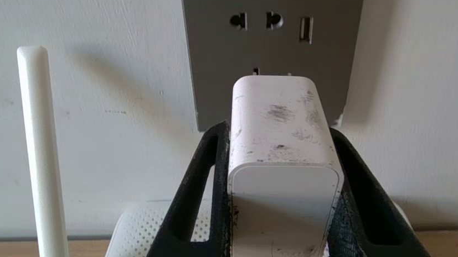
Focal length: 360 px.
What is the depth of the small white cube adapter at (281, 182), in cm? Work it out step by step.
Actual span ~ 3.1 cm
Endpoints: (228, 182), (343, 182)
Span in pixels = 343 - 228 = 115 px
Depth = focal length * actual span / span in pixels = 360 * 3.1 / 115 = 9.7 cm
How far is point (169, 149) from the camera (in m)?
0.231
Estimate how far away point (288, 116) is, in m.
0.109
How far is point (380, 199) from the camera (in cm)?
9.5
